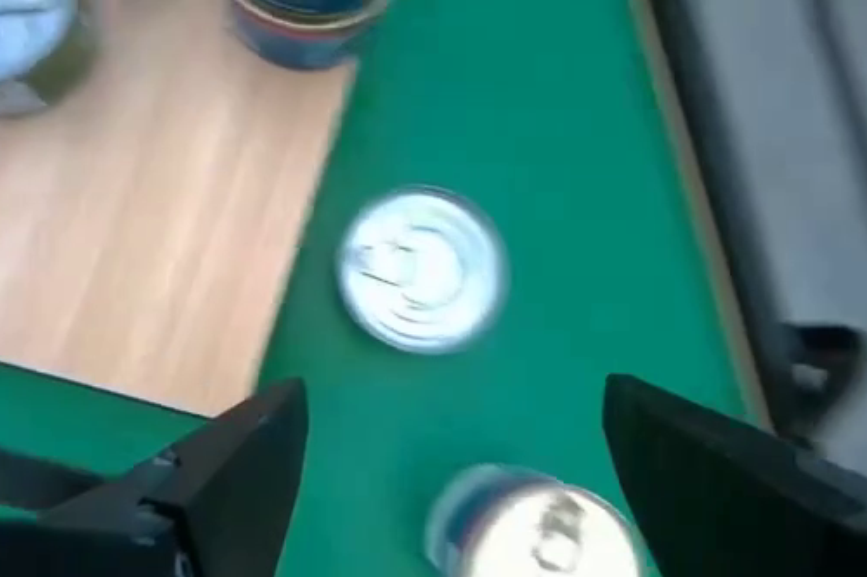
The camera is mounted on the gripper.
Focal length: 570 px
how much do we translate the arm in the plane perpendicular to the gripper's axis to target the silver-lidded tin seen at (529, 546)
right 48 millimeters, then down 129 millimeters
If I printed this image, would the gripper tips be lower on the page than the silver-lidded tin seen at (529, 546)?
no
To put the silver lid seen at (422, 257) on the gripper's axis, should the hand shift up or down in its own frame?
down
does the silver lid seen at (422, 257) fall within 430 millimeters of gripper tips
yes
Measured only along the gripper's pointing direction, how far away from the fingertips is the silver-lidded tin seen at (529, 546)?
around 101 millimeters
